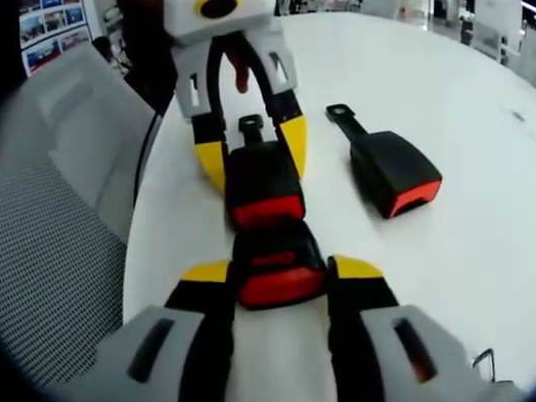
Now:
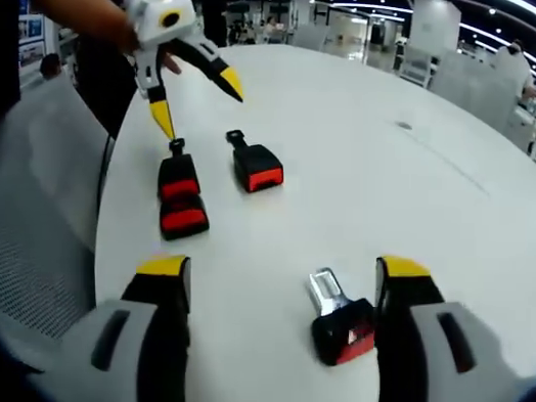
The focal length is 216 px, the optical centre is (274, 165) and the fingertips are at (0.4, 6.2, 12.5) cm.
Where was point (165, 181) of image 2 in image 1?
[240, 197]
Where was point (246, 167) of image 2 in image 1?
[381, 172]
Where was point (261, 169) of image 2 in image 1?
[411, 181]
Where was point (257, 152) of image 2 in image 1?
[391, 146]
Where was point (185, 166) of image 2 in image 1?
[274, 164]
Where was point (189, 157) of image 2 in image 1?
[279, 147]
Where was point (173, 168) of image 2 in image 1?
[252, 168]
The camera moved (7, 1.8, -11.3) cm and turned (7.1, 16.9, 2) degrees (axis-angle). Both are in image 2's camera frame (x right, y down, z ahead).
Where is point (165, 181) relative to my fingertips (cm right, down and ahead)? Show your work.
Match in image 1: (240, 197)
Lens distortion: small
Without the rotation = (240, 197) rotated by (-7.1, -16.9, -2) degrees = (169, 232)
Shift in y = 232 - 181 = 51 px
Pixels from centre = 232 - 165 = 67 px
Depth = (focal length * move down - pixels from centre * move ahead) / shift = (216 * 1.8 - 67 * (-11.3)) / 51 = (388.8 - (-757.1)) / 51 = 1145.9 / 51 = 22.5 cm
Right of the camera ~ -12.6 cm
Down from the camera ~ 1.9 cm
Offset = (right, down, depth) - fingertips = (-12.6, 1.9, 22.5) - (0.4, 6.2, 12.5) = (-13.0, -4.3, 10.0) cm
Between the fingers? no
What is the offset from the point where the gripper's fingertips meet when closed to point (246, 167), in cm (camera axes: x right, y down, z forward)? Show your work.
Match in image 1: (381, 172)
Lens distortion: too large to triangulate
Depth by eye ~ 25.6 cm
Right of the camera = (x - centre x) * depth / focal length = (246 - 274) * 25.6 / 216 = -3.3 cm
Down from the camera = (y - centre y) * depth / focal length = (167 - 165) * 25.6 / 216 = 0.2 cm
Offset = (right, down, depth) - fingertips = (-3.3, 0.2, 25.6) - (0.4, 6.2, 12.5) = (-3.7, -6.0, 13.1) cm
Between the fingers? no
